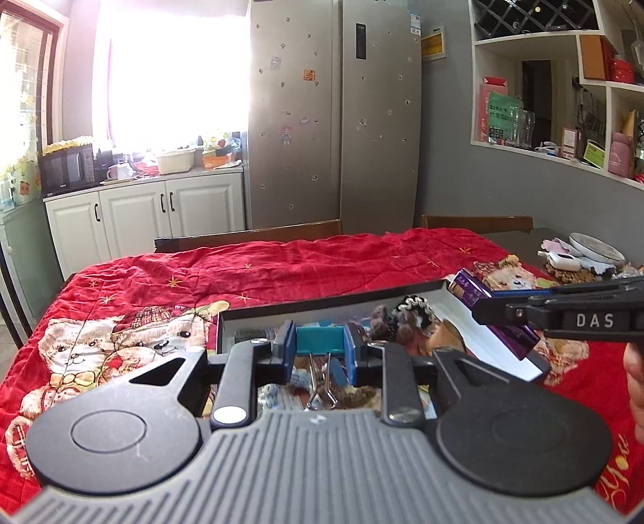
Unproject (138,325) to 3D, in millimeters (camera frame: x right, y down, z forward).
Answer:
(-251, 96, 356)

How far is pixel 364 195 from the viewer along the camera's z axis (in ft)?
5.01

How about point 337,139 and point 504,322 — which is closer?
point 504,322

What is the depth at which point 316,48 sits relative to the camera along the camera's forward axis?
3.834ft

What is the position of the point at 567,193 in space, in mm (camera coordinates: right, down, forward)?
(899, -227, 789)

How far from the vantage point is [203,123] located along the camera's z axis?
186.1cm

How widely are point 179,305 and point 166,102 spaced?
197.9 cm

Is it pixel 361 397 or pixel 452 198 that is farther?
pixel 452 198

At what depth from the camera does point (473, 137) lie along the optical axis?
121.4 cm

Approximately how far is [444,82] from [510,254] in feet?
3.94

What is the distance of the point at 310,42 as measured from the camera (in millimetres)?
1147

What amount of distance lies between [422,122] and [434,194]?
437mm

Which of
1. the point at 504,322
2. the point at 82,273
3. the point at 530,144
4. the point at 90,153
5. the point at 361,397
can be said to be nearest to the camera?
the point at 504,322

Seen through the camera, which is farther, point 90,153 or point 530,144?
point 90,153

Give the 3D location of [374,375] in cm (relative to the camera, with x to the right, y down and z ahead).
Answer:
(1.9, 4.0, 9.5)

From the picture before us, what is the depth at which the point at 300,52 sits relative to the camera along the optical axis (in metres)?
1.16

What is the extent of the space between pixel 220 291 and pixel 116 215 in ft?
4.97

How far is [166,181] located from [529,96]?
271.6 centimetres

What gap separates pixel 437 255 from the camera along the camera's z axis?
581mm

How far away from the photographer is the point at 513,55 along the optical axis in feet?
3.24

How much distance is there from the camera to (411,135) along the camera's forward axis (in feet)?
4.87

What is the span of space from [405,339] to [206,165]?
1.74 metres

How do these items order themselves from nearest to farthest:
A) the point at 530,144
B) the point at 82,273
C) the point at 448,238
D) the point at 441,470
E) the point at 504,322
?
the point at 441,470 → the point at 504,322 → the point at 82,273 → the point at 448,238 → the point at 530,144
